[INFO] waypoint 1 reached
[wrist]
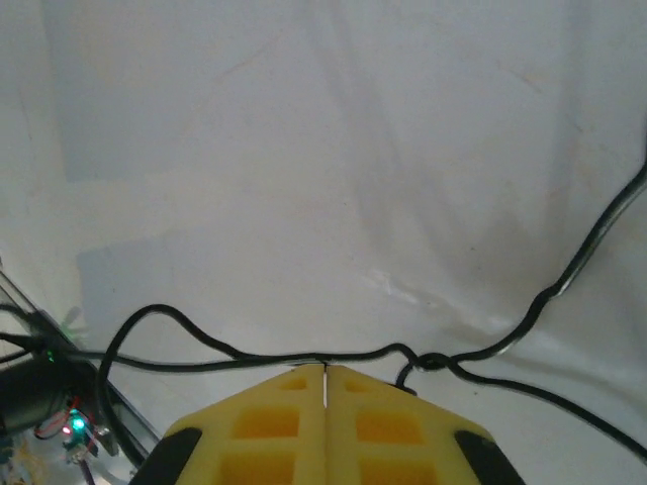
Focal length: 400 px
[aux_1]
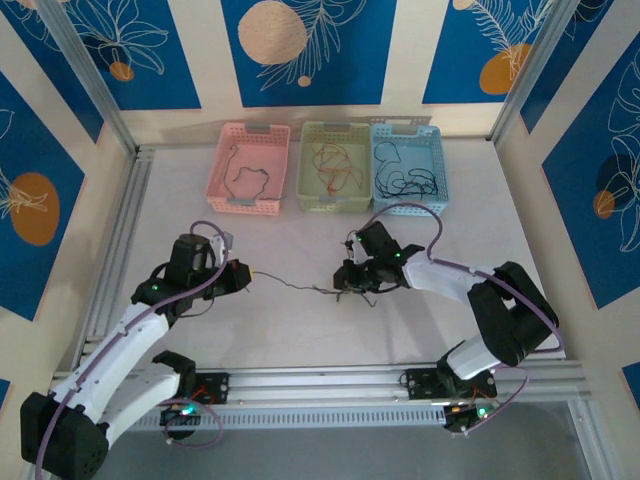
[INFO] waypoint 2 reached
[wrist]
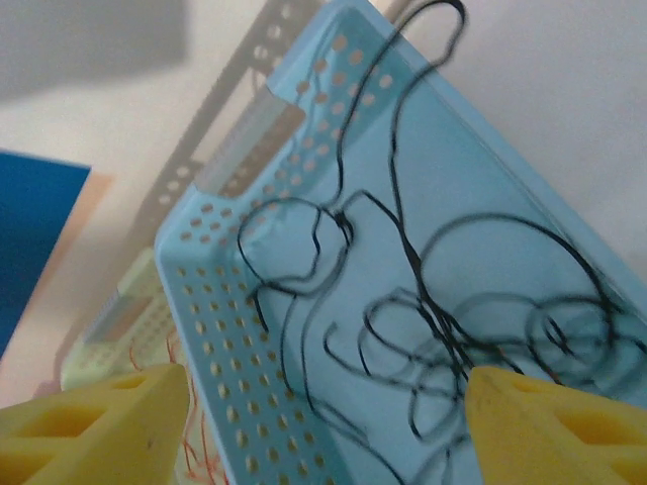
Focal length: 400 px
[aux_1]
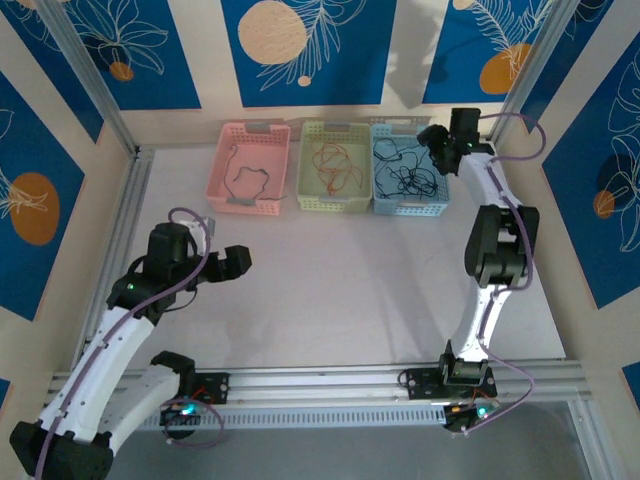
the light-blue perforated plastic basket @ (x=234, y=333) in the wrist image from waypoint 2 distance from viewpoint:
11 inches
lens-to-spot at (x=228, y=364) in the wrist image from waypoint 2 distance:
10 inches
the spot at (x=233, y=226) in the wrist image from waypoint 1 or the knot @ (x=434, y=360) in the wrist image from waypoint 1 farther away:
The spot at (x=233, y=226) in the wrist image from waypoint 1
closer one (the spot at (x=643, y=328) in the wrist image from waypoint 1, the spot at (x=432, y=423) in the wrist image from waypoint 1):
The spot at (x=432, y=423) in the wrist image from waypoint 1
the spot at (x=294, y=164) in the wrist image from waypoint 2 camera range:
11 inches
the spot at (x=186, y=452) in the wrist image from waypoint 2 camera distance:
15 inches
